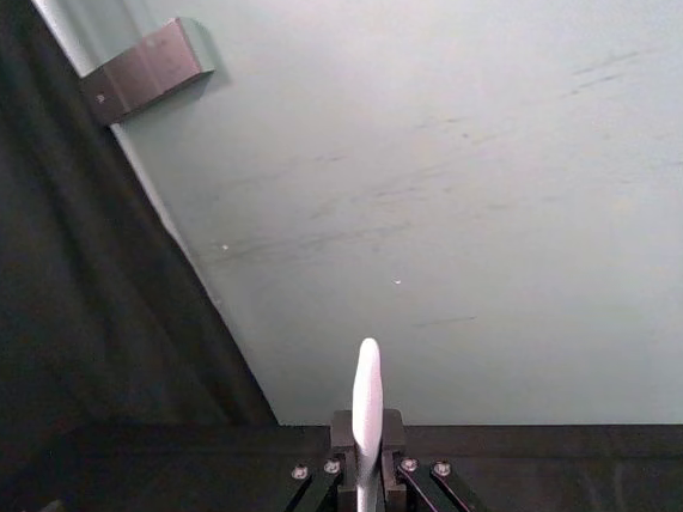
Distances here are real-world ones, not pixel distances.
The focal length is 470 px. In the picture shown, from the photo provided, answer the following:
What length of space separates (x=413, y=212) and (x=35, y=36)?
0.723 meters

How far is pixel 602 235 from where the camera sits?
0.671 meters

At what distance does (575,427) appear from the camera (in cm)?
45.8

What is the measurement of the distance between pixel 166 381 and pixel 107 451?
0.745 feet

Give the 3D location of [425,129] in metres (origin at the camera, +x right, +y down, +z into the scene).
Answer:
(0.123, -0.186, 0.693)

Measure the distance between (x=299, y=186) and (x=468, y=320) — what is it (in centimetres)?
37.0

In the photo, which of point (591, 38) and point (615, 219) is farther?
point (615, 219)

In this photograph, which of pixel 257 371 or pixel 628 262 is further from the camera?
pixel 257 371

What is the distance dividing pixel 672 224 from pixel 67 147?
0.984m

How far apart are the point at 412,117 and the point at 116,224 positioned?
594mm

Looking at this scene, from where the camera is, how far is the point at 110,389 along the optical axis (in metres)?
0.919

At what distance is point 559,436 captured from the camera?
0.457m

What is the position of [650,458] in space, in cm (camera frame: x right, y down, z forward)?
(26.4, 17.3, 40.6)

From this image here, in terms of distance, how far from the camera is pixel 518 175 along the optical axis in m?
0.674

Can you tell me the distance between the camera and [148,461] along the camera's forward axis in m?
0.688

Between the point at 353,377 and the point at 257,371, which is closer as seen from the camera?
the point at 353,377

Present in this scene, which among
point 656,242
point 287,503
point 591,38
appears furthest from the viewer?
point 656,242

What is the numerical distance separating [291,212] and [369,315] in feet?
0.784

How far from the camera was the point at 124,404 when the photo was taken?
0.938 meters

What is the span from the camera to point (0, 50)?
0.776 metres

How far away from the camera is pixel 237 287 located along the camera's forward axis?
979 mm

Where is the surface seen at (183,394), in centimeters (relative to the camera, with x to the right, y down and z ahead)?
(-33.8, 29.6, 100.3)

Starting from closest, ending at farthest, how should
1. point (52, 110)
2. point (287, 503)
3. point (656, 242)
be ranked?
point (287, 503)
point (656, 242)
point (52, 110)
